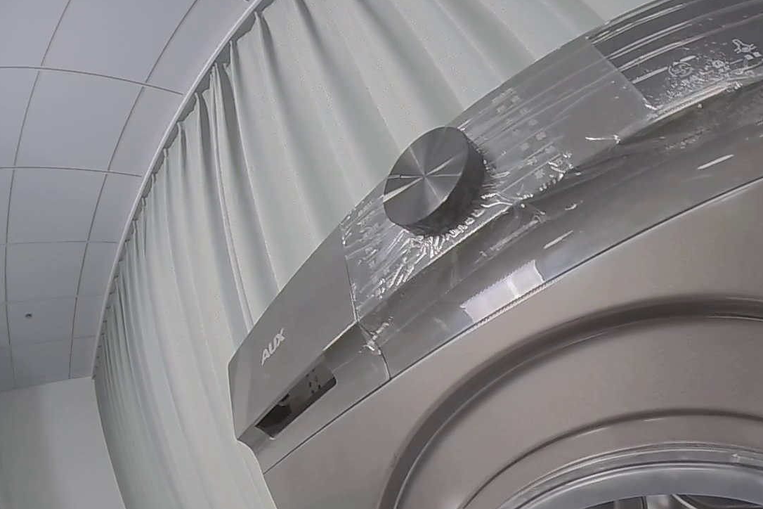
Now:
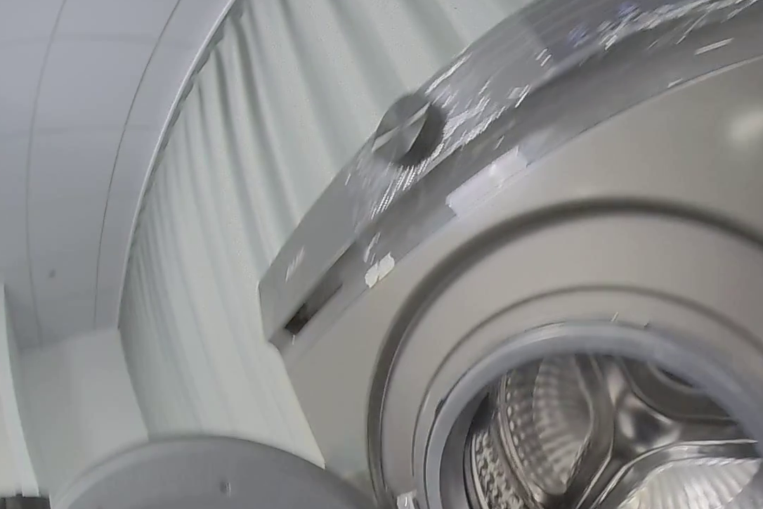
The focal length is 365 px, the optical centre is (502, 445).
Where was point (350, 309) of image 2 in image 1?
[350, 411]
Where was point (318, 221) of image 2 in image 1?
[305, 297]
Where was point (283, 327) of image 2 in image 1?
[257, 425]
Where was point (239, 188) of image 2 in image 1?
[219, 246]
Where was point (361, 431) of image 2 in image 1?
out of view
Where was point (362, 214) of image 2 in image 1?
[365, 292]
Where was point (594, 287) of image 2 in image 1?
[691, 407]
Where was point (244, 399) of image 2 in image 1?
[220, 469]
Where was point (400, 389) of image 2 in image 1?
out of view
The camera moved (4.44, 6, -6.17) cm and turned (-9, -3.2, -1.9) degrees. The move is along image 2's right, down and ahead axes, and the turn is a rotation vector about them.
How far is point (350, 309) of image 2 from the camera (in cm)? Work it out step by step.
Match in image 1: (350, 411)
Lens distortion: too large to triangulate
Depth ≈ 31.0 cm
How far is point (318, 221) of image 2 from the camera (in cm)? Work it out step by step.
Match in image 1: (305, 297)
Lens distortion: too large to triangulate
Depth ≈ 29.6 cm
